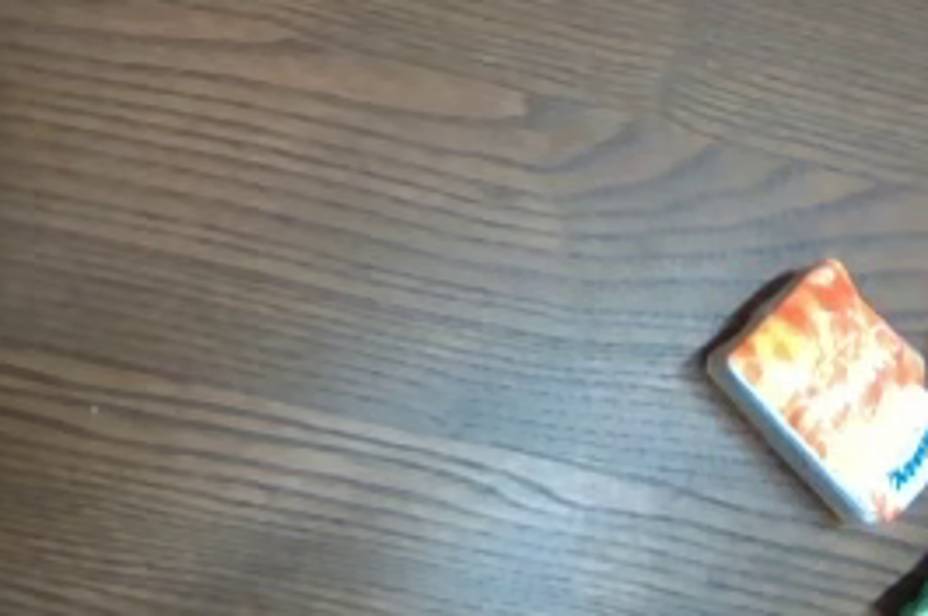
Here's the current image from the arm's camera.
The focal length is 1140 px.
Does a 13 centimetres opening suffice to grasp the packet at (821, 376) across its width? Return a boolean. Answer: True
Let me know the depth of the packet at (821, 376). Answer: Roughly 0.365 metres from the viewpoint.
